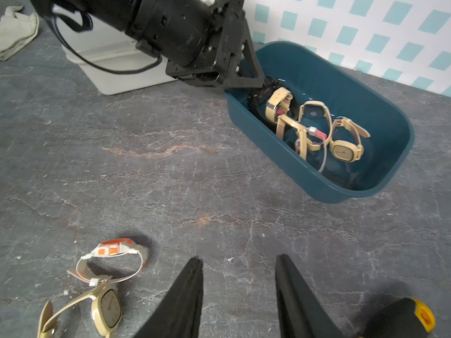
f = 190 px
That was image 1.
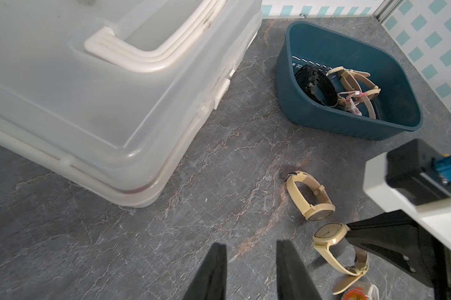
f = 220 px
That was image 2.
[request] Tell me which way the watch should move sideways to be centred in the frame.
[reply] left
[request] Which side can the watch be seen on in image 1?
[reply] left
